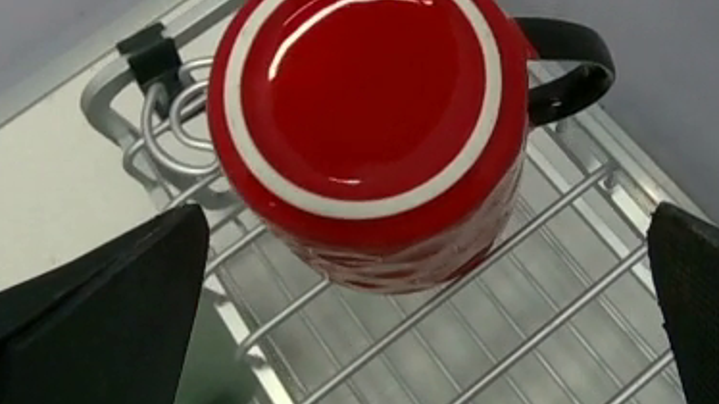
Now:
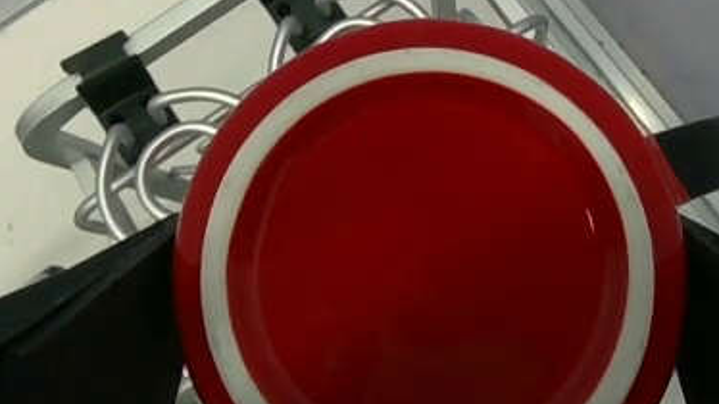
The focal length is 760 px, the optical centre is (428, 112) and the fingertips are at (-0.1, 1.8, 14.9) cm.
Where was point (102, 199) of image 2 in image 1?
[148, 137]
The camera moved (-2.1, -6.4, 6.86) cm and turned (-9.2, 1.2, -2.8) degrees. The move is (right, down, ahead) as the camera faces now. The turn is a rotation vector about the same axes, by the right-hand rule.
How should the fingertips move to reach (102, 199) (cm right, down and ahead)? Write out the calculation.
In image 1: (148, 137)
Lens distortion: small
With the camera's turn undone = (148, 137) rotated by (9.2, -1.2, 2.8) degrees = (129, 0)
Parallax in y = 0 - 199 = -199 px
Pixels from centre = 0 - 112 = -112 px
Depth = (focal length * move down - pixels from centre * move ahead) / parallax = (760 * (-6.4) - (-112) * 6.86) / (-199) = (-4864 - (-768.32)) / (-199) = -4095.68 / (-199) = 20.6 cm
Right of the camera = (x - centre x) * depth / focal length = (102 - 428) * 20.6 / 760 = -8.8 cm
Down from the camera = (y - centre y) * depth / focal length = (199 - 112) * 20.6 / 760 = 2.4 cm
From the fingertips = (right, down, depth) - fingertips = (-8.8, 2.4, 20.6) - (-0.1, 1.8, 14.9) = (-8.7, 0.6, 5.7) cm
Would closing now pinch that exact spot? no
